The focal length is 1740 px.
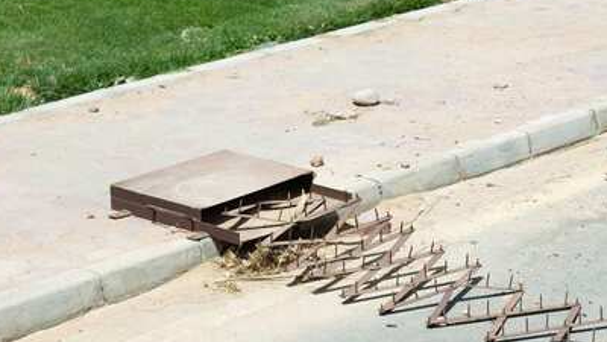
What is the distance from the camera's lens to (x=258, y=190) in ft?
26.9

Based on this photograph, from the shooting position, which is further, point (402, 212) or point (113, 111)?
point (113, 111)

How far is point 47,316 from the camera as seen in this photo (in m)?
7.19

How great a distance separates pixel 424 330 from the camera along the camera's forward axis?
23.0 ft

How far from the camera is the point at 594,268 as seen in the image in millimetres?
7661

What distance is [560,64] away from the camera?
1098cm

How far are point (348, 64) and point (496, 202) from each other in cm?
257

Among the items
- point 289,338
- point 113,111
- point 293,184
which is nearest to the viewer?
point 289,338

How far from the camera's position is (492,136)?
9.44 meters

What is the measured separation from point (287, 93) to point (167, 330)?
3.49 metres

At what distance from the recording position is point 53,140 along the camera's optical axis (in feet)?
31.3

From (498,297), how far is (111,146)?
2881 millimetres

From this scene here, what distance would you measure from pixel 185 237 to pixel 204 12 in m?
4.46

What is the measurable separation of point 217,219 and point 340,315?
1061 millimetres

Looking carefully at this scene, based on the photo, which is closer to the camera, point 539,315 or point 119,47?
point 539,315

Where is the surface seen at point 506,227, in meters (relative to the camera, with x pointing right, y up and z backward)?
(0.98, -0.27, -8.33)

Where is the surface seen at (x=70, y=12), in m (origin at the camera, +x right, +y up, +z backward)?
(-1.58, 1.07, -11.91)

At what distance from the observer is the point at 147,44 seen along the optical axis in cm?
1150

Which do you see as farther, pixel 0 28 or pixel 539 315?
pixel 0 28

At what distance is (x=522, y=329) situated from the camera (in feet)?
22.9

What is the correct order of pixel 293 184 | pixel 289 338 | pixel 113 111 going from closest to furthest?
pixel 289 338
pixel 293 184
pixel 113 111

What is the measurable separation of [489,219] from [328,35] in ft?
11.9

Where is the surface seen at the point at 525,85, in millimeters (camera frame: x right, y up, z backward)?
(1347, 516, -10484)
